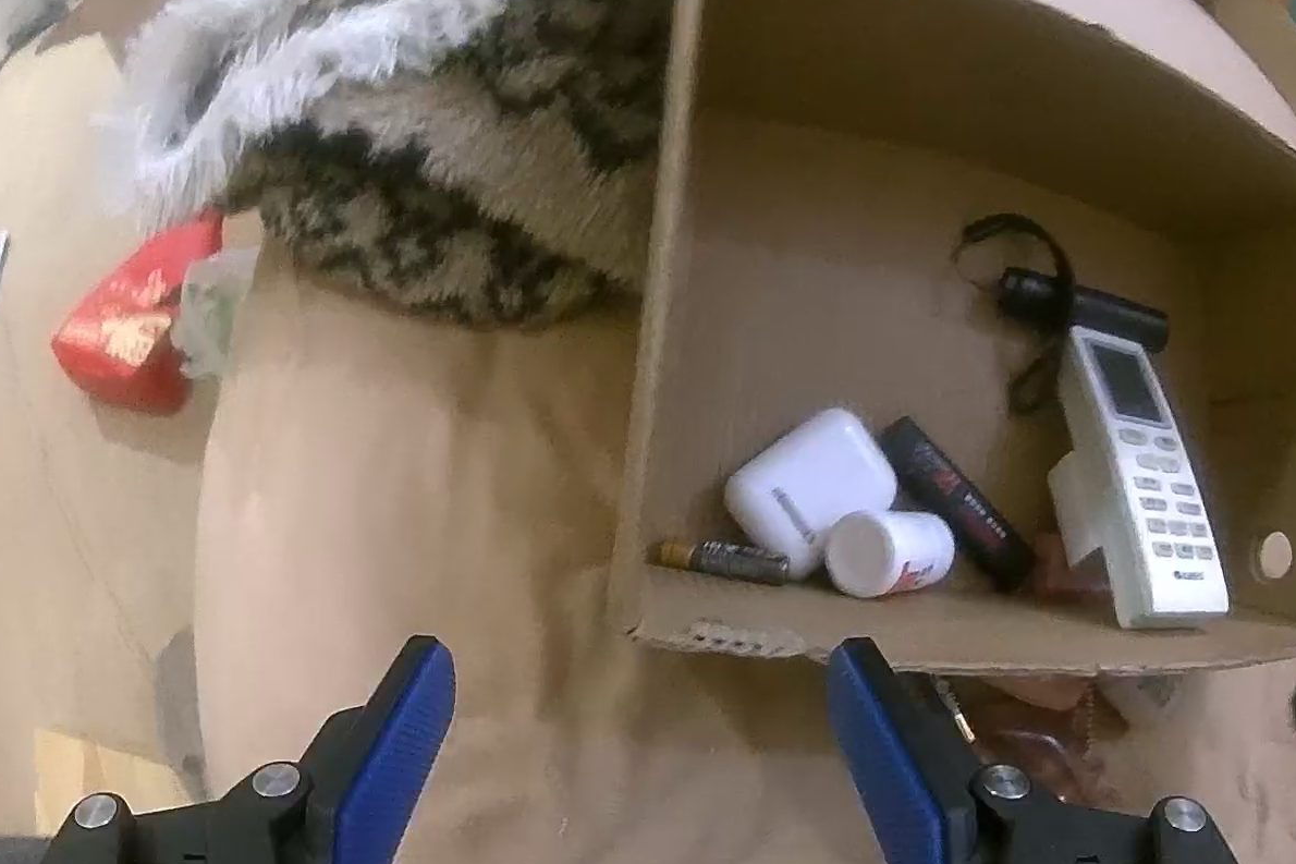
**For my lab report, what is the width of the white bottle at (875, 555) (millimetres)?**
24 mm.

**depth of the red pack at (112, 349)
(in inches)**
25.6 in.

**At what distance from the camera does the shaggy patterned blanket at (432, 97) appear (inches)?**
7.9 in.

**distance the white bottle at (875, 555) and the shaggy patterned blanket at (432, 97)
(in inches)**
8.3 in.

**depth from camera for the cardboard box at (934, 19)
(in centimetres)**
15.5 cm.

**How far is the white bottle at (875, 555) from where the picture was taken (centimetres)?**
19.4 cm.

